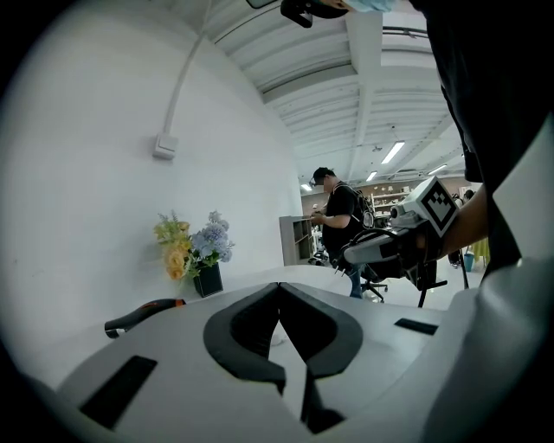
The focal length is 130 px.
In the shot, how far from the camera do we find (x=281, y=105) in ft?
5.207

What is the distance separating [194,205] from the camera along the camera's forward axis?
20.55 inches

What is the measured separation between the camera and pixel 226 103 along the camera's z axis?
72.1 cm

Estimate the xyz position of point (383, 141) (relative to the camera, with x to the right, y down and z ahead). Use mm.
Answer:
(2527, -1886, 2316)

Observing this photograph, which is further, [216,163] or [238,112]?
[238,112]

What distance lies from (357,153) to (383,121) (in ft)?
3.899

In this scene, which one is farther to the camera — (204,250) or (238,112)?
(238,112)

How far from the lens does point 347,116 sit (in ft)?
5.805

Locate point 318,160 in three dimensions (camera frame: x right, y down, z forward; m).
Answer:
(1.137, -1.660, 3.336)

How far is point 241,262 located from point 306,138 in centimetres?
274.1

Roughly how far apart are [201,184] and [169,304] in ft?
1.676

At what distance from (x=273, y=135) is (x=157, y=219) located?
5.328 feet

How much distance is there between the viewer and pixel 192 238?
0.344 metres

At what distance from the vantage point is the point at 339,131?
85.67 inches

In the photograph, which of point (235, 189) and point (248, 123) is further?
point (248, 123)

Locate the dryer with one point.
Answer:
(139, 316)

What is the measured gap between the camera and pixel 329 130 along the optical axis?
2.176m

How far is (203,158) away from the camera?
575mm
